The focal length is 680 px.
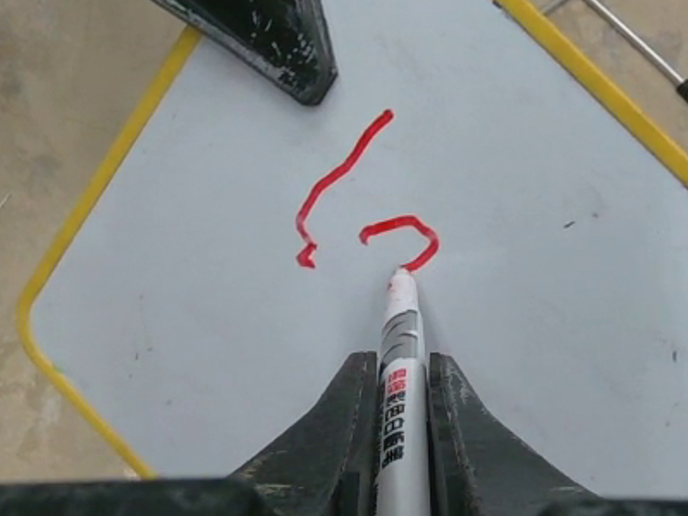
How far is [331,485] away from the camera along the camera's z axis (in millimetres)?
77

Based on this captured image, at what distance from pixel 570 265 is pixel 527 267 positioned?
1.1cm

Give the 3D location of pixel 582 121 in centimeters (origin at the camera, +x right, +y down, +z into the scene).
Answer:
(6.0, -3.4, 16.6)

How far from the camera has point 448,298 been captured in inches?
7.35

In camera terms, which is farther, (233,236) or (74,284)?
(74,284)

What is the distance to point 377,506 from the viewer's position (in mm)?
96

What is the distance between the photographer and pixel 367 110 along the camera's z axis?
0.188 m

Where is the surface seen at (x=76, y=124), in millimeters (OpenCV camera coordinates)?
(-148, -74, 394)

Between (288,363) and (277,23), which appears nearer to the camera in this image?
(277,23)

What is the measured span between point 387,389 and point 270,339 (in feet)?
0.307

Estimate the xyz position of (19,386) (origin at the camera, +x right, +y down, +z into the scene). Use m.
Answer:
(-0.159, 0.064, 0.347)

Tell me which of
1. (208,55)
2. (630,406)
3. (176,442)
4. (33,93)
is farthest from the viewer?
(33,93)

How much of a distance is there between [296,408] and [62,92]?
0.898 ft

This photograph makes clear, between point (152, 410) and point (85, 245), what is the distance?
0.198ft

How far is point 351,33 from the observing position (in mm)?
186

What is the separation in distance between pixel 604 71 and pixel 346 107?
0.951ft

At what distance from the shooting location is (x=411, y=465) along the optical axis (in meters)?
0.101

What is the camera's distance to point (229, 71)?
20.3 centimetres

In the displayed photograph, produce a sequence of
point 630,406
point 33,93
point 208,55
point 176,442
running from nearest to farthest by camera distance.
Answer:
point 630,406
point 208,55
point 176,442
point 33,93

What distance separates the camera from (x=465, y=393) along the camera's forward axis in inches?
4.56

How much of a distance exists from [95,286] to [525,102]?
6.07 inches

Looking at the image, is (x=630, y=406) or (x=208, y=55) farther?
(x=208, y=55)

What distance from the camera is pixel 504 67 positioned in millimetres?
171
